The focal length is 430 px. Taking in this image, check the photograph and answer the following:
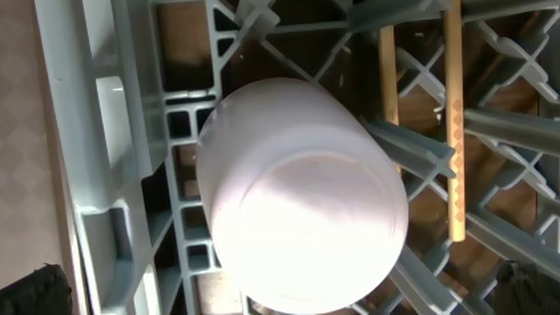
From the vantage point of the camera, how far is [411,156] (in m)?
0.148

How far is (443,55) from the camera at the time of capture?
0.679 ft

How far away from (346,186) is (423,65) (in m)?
0.107

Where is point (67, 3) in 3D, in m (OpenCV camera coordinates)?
(-0.056, -0.041, 0.111)

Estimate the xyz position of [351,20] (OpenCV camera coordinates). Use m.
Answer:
(0.033, -0.062, 0.194)

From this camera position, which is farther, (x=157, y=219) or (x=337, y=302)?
(x=157, y=219)

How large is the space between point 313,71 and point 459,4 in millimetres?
73

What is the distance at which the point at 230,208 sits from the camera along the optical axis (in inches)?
4.60

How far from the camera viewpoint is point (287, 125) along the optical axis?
120mm

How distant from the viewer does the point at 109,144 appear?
15.6 centimetres

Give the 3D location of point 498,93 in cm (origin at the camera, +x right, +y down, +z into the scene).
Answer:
(11.7, -3.4, 23.2)

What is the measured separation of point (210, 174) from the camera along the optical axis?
131 mm

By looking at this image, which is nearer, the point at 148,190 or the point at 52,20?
the point at 52,20

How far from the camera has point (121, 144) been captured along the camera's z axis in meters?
0.156

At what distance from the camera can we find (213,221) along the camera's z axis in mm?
121

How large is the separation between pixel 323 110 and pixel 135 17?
0.282 feet

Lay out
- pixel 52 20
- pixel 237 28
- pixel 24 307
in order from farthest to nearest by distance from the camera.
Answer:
1. pixel 237 28
2. pixel 52 20
3. pixel 24 307

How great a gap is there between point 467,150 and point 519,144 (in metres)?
0.065

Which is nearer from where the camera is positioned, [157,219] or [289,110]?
[289,110]

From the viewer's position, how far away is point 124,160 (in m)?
0.154

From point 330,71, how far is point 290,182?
0.116m

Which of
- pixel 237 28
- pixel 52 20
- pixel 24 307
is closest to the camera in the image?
pixel 24 307

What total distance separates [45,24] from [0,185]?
0.137m
